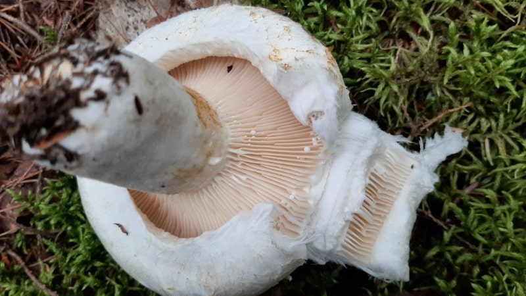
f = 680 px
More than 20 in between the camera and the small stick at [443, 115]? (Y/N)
N
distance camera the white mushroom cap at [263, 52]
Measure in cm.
roughly 22.9 cm
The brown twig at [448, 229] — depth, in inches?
roughly 10.7 in
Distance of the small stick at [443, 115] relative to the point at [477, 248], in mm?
roughly 55 mm
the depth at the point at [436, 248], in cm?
roughly 27.0 cm
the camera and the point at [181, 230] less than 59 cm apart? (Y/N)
Y
